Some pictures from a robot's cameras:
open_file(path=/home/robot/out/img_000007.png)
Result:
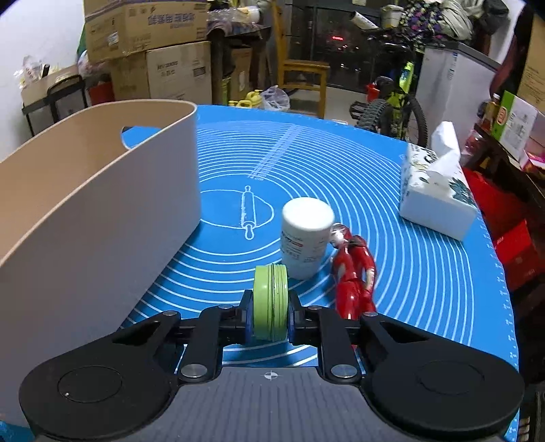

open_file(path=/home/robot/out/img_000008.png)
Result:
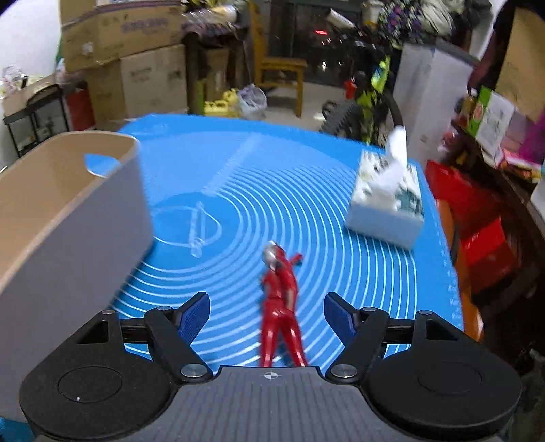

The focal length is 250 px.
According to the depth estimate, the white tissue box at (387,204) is 25 cm from the camera.
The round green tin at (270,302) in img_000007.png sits 12 cm from the camera.
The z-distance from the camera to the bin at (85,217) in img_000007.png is 10 cm.
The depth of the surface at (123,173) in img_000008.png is 17 cm.
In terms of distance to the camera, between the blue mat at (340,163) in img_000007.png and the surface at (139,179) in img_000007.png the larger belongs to the blue mat at (340,163) in img_000007.png.
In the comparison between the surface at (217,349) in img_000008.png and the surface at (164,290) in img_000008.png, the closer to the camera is the surface at (217,349) in img_000008.png.
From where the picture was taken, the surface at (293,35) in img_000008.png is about 213 cm away.
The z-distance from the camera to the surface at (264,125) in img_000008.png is 50 cm.
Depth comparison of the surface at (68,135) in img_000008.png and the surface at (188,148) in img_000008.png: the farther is the surface at (188,148) in img_000008.png.
